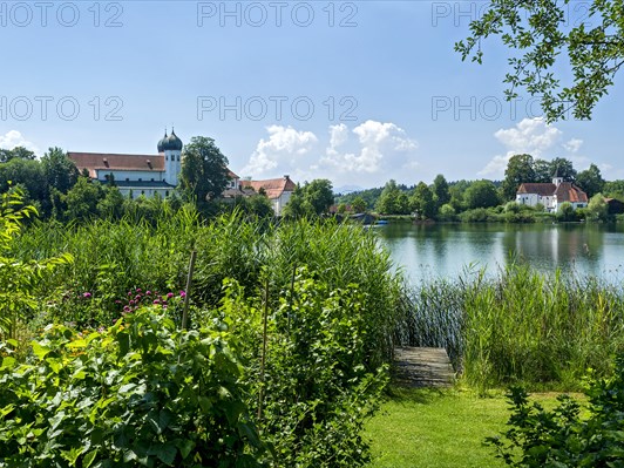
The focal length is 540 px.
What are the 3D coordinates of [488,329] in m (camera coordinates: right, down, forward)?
(2.23, 1.20, 6.77)

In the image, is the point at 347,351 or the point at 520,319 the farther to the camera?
the point at 520,319

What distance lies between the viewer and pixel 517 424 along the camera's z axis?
8.17 feet

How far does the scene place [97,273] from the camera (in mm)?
6059

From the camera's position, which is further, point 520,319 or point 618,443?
point 520,319

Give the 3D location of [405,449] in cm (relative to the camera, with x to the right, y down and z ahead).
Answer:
(81, 186, 463)

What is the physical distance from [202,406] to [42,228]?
7414 millimetres

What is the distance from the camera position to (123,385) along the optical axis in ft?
4.98

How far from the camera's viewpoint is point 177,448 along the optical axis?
1.50 metres

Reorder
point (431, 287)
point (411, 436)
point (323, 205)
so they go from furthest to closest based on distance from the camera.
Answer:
point (323, 205), point (431, 287), point (411, 436)

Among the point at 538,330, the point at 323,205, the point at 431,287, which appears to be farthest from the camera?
the point at 323,205

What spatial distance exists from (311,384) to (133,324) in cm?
227

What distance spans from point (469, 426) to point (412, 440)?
781 mm

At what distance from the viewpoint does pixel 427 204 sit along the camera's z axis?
252 feet

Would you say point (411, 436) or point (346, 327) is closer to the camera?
point (346, 327)

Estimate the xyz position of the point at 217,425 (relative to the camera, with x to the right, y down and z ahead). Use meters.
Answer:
(-0.28, 0.57, 1.60)

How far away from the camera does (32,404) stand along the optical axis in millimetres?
1581

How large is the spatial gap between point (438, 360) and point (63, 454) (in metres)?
6.71

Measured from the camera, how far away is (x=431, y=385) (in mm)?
6699

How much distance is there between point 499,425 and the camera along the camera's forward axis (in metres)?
5.36

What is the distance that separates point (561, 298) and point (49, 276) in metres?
6.81

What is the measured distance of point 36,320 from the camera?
5988 mm

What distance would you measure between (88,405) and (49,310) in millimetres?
5143
